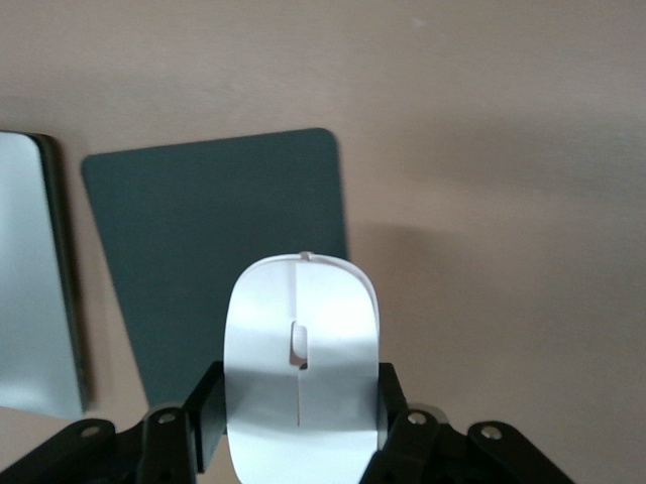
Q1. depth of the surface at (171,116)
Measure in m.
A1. 0.218

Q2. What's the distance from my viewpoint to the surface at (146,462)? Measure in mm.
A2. 87

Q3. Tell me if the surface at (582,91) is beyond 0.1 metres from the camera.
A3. yes

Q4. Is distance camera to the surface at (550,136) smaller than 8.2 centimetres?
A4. no

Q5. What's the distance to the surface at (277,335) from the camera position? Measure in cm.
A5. 13.9

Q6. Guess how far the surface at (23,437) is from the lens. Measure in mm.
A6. 323

